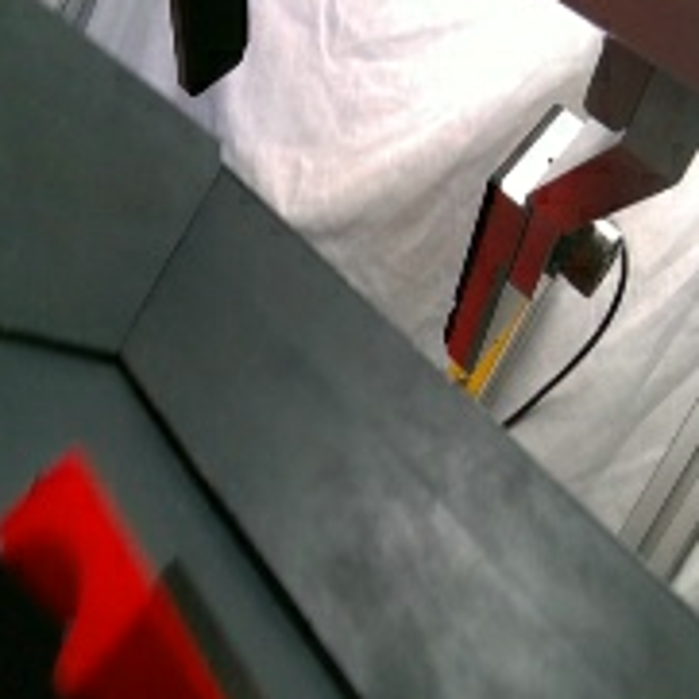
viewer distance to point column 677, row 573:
492 millimetres
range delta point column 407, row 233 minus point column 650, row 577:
187 millimetres
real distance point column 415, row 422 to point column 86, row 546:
372 millimetres
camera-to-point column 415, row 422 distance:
491 millimetres
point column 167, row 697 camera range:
159 millimetres
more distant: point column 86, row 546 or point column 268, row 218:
point column 268, row 218
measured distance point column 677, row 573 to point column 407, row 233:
321 millimetres
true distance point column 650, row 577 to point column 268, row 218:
396 millimetres
